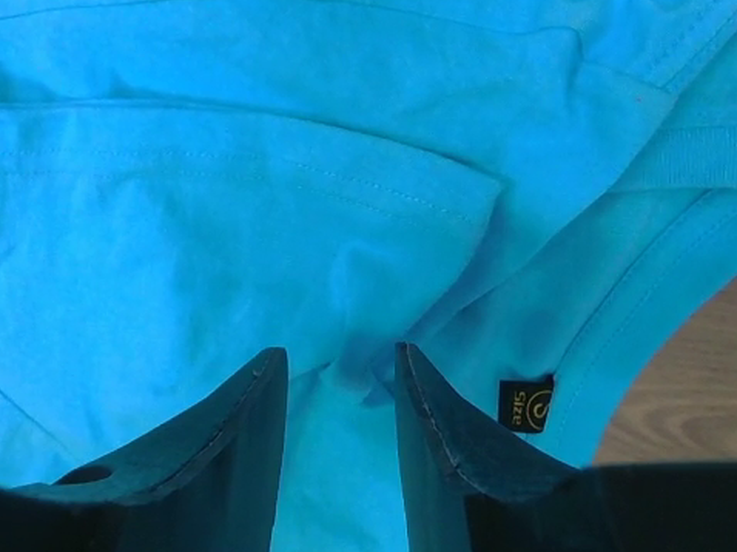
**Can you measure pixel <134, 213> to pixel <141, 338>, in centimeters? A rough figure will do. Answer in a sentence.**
A straight line from pixel <134, 213> to pixel <141, 338> would be 4 cm long.

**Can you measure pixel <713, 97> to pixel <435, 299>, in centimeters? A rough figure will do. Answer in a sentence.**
A straight line from pixel <713, 97> to pixel <435, 299> would be 9 cm long.

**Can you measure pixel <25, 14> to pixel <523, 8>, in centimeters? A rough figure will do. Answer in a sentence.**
A straight line from pixel <25, 14> to pixel <523, 8> would be 14 cm long.

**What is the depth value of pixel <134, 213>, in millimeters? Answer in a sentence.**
Looking through the camera, pixel <134, 213> is about 182 mm away.

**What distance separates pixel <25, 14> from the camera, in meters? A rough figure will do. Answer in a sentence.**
From the lens, pixel <25, 14> is about 0.17 m away.

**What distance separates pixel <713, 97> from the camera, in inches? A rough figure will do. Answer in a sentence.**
The distance from the camera to pixel <713, 97> is 6 in.

